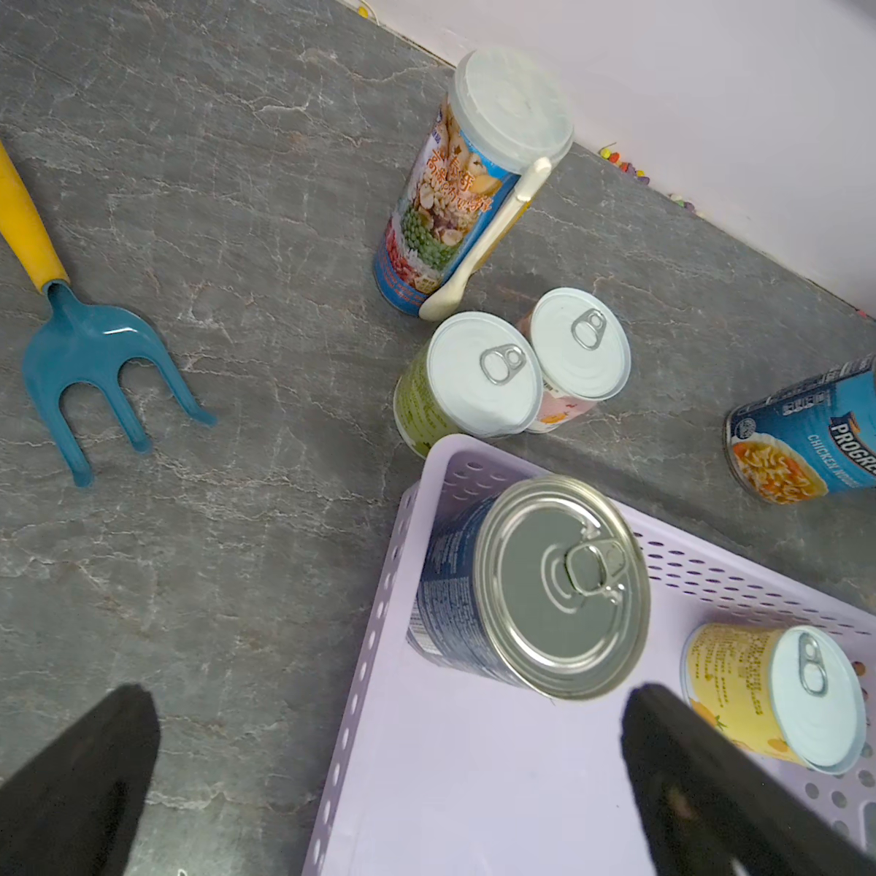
[request] What 3D move, in the hand's own frame, puts the fingertips on the blue garden fork? Reply in plain English.
[reply] Travel 163 millimetres left, 7 millimetres up and 206 millimetres forward.
[request] distance left right from fingers to the pale-lidded can @ (533, 582)? Reply in plain English.
[reply] It's 62 millimetres right.
[request] I want to know how far the pale-lidded can @ (533, 582) is from the camera. Reply in plain English.
[reply] That's 200 millimetres.
